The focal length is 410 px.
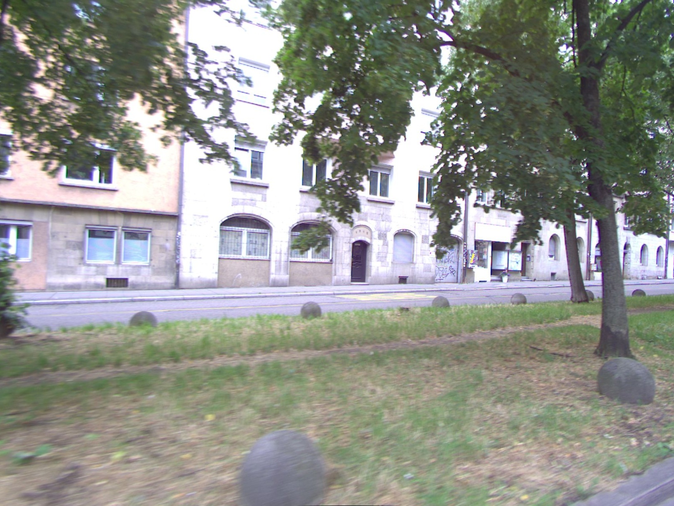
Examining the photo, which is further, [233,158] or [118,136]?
[118,136]

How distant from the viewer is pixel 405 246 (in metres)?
22.9

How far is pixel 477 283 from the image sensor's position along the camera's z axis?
22.2 meters

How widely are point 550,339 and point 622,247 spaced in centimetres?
3490

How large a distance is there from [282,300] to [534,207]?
9.27 m

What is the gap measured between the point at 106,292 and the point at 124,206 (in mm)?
3467

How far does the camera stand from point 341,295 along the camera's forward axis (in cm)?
1518

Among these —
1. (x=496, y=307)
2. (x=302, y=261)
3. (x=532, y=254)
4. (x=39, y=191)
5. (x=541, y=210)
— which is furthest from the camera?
(x=532, y=254)

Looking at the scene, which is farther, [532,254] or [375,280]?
[532,254]

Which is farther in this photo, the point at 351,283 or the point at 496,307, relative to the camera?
the point at 351,283

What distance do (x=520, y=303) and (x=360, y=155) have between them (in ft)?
21.8

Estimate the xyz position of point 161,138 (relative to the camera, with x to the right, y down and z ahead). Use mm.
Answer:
(-2030, -1265, 4892)

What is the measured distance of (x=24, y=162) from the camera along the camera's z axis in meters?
14.7

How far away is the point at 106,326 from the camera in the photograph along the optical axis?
7.59 m

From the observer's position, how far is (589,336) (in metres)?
6.82

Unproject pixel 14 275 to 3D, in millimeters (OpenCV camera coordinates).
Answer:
(-4847, 326, 6417)

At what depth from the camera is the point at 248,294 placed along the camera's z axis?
618 inches

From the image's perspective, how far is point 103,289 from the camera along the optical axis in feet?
48.9

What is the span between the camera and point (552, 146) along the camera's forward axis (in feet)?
18.6

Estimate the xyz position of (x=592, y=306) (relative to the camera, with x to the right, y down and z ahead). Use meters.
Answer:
(6.87, 1.39, 10.89)

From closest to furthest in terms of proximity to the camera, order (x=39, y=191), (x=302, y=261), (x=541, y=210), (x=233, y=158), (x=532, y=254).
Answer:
(x=233, y=158) < (x=541, y=210) < (x=39, y=191) < (x=302, y=261) < (x=532, y=254)

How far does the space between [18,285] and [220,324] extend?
118 inches

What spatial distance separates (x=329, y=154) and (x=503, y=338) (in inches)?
176
